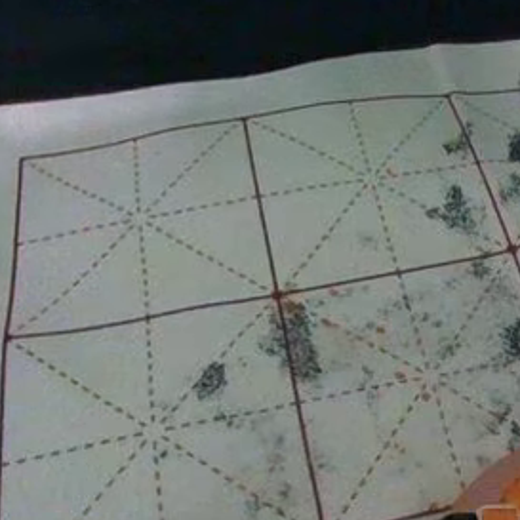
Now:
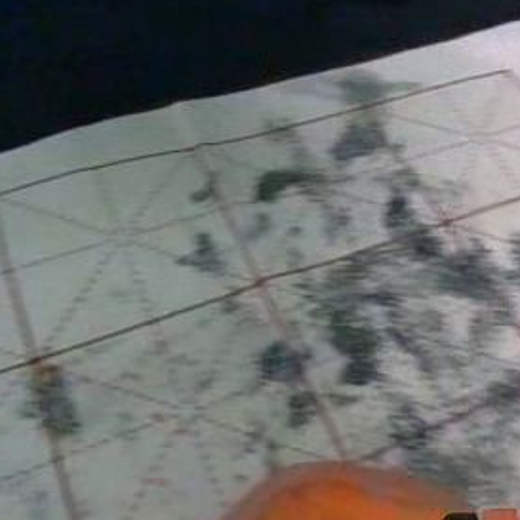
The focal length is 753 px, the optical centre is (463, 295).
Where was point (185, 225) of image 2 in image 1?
[436, 176]
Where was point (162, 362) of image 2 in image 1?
[406, 319]
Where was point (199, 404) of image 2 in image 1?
[442, 371]
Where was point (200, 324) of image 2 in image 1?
[447, 284]
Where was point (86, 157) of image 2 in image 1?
[339, 90]
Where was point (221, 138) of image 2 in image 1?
[476, 88]
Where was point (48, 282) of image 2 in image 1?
[296, 215]
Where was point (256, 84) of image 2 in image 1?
[513, 37]
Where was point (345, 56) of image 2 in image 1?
out of view
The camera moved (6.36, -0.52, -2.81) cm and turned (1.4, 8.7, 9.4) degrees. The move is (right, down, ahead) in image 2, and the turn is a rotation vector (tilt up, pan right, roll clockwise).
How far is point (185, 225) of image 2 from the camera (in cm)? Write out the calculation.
Same point in image 1: (436, 176)
Lens distortion: small
Corrected for the turn = (436, 176) rotated by (-1.4, -8.7, -9.4) degrees = (303, 208)
Parallax in x = 303 - 185 = 118 px
Pixels from centre = 303 - 463 = -160 px
Depth = (focal length · move right - pixels from centre · move ahead) / parallax = (753 · 6.36 - (-160) · (-2.81)) / 118 = (4789.08 - 449.6) / 118 = 4339.48 / 118 = 36.8 cm
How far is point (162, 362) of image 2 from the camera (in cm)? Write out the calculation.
Same point in image 1: (406, 319)
Lens distortion: small
Corrected for the turn = (406, 319) rotated by (-1.4, -8.7, -9.4) degrees = (296, 357)
Parallax in x = 296 - 162 = 134 px
Pixels from centre = 296 - 463 = -167 px
Depth = (focal length · move right - pixels from centre · move ahead) / parallax = (753 · 6.36 - (-167) · (-2.81)) / 134 = (4789.08 - 469.27) / 134 = 4319.81 / 134 = 32.2 cm
